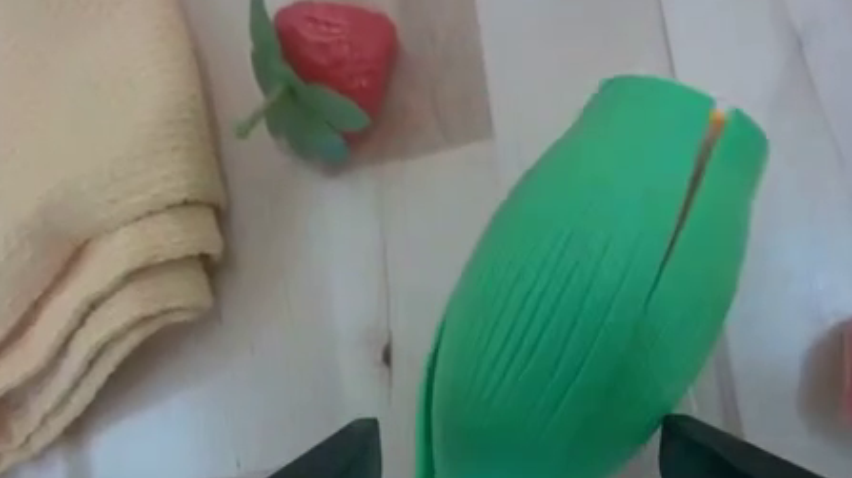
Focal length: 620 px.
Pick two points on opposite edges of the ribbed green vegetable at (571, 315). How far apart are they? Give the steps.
Physical span ≈ 4.3 cm
Opposite edges: (470, 262), (693, 379)
Span in the image = √((693 − 470)² + (379 − 262)²) = 252 px
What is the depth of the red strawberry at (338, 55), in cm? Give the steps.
Physical span ≈ 2.7 cm
Opposite edges: (278, 39), (391, 69)
Span in the image = √((391 − 278)² + (69 − 39)²) = 117 px
Distance from the camera = focal length × physical span / span in the image = 620 × 2.7 / 117 = 14.3 cm
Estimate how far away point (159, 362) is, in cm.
16.8
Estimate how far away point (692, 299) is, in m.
0.100
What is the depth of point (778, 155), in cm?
13.5
